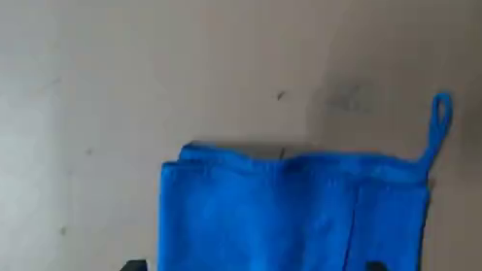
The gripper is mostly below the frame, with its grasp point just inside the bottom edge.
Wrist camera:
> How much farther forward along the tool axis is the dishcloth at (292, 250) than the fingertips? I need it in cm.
8.1 centimetres.
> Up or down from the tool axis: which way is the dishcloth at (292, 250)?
Down.
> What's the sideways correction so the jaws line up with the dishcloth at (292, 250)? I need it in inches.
Right 0.6 inches.
